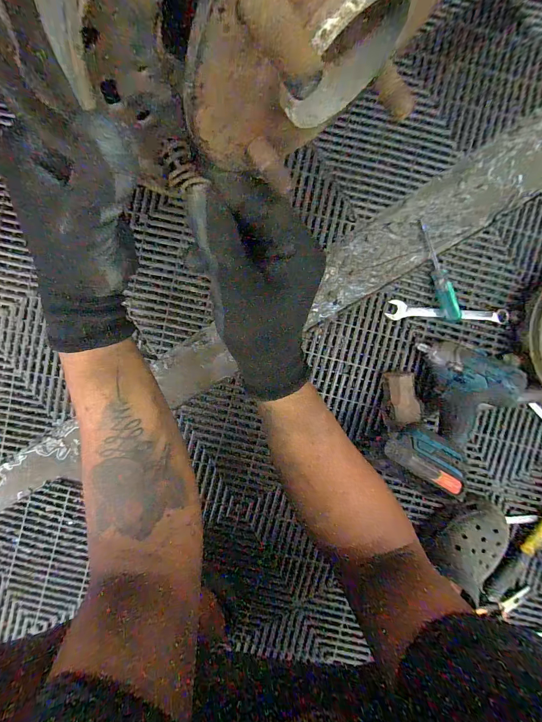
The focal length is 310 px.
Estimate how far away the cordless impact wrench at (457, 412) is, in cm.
44.6
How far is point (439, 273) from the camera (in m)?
0.511
